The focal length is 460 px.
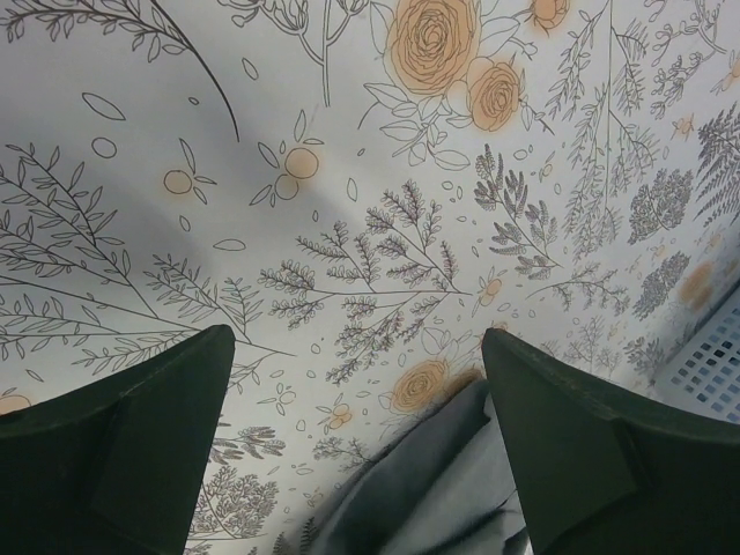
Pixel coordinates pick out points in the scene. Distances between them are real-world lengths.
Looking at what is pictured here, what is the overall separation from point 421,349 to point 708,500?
0.638 ft

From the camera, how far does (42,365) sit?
15.3cm

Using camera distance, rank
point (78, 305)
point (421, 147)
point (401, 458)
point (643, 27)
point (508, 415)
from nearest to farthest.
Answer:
point (508, 415) < point (78, 305) < point (421, 147) < point (643, 27) < point (401, 458)

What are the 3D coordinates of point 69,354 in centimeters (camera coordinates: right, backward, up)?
(-10.1, -15.5, -2.5)

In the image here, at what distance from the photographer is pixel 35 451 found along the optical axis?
60 mm

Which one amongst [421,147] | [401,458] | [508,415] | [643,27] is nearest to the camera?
[508,415]

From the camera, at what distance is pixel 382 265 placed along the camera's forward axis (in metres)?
0.20

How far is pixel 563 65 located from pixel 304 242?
0.450 ft

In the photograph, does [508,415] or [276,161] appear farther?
[276,161]

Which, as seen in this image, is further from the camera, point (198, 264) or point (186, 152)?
point (198, 264)

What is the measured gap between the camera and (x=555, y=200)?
0.24 meters

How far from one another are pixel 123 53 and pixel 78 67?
0.039ft

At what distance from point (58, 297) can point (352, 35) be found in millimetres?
127

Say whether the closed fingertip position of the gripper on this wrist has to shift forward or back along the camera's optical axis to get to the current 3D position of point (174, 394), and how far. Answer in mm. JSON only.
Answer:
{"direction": "back", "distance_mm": 46}

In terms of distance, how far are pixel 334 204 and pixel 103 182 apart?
79mm

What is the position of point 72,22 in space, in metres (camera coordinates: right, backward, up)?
(-0.073, -0.113, 0.065)

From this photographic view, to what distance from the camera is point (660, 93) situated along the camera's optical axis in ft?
0.78

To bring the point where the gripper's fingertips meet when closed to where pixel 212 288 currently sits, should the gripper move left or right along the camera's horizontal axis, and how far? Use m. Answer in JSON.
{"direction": "left", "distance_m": 0.054}

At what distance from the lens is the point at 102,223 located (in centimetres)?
14.0

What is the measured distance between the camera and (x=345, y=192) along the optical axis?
17.6 cm

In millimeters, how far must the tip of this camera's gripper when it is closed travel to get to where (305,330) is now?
57

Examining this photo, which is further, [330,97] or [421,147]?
[421,147]

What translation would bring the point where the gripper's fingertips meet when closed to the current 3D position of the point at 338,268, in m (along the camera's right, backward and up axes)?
(-0.008, -0.044, 0.023)

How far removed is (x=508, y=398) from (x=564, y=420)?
3.5 cm

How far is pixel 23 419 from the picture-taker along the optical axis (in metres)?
0.07

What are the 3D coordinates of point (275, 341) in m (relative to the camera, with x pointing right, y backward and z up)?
(-0.037, -0.196, -0.026)

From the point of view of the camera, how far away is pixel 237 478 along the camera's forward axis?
0.23 m
